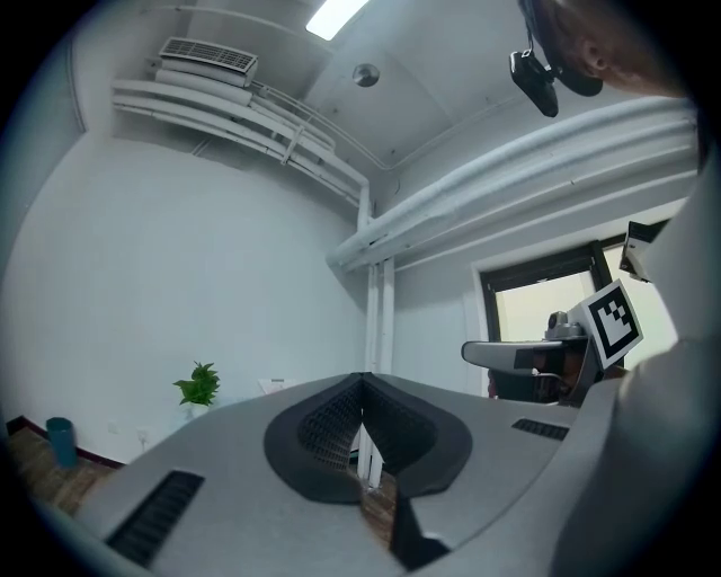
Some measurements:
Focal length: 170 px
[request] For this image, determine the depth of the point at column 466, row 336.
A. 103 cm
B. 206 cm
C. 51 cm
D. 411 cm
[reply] A
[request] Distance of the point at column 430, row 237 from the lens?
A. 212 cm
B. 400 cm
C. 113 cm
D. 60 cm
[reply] C
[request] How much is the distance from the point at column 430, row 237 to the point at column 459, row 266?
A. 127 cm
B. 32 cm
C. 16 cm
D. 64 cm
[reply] B
